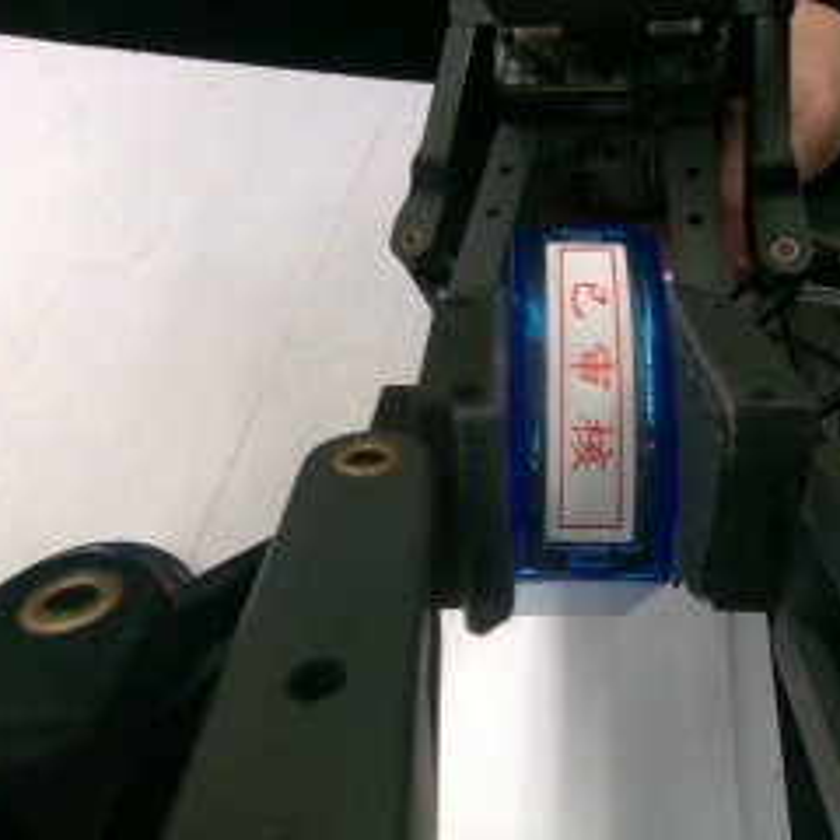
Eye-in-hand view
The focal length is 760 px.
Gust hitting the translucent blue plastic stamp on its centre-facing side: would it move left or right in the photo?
right

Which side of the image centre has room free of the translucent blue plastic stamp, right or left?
left

